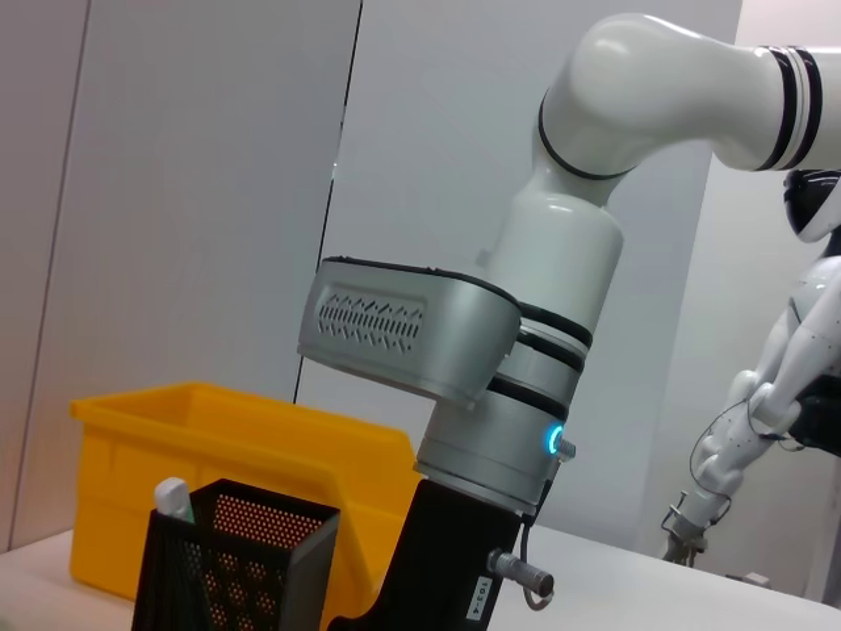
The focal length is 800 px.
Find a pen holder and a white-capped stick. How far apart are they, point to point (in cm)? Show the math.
Pen holder: at (243, 565), depth ≈ 36.4 cm
White-capped stick: at (172, 498), depth ≈ 37.5 cm
Gap across the image ≈ 4.5 cm
Depth gap = 37.5 − 36.4 = 1.1 cm
Distance = √(gap across the image² + depth gap²) = √(4.5² + 1.1²) = 4.6 cm
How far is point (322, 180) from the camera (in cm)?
90.3
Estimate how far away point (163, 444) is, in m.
0.49
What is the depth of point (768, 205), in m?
2.43
